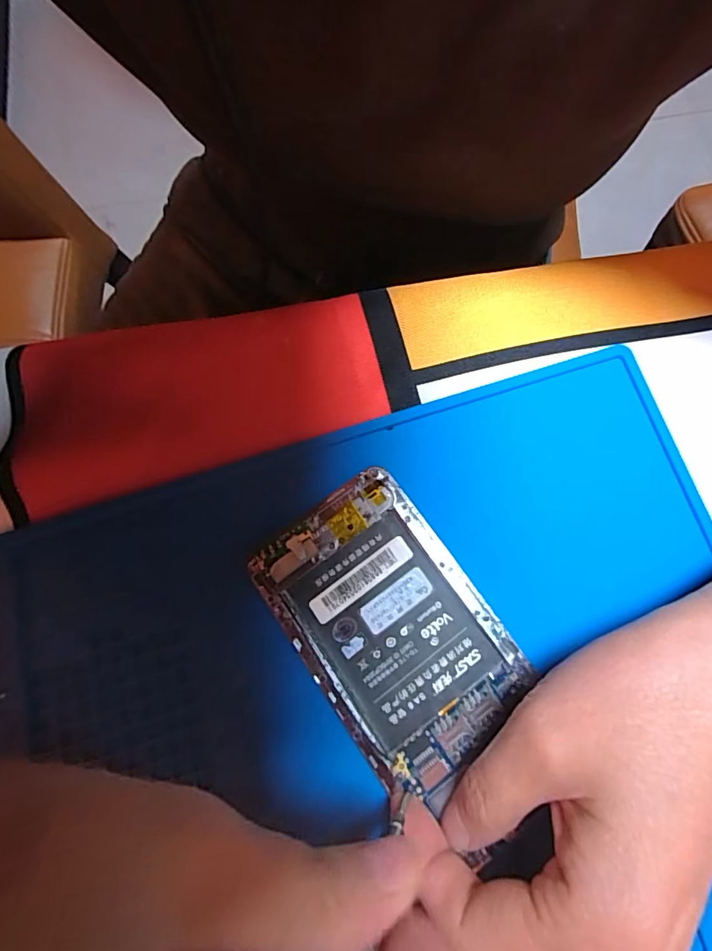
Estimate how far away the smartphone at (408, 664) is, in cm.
18.6
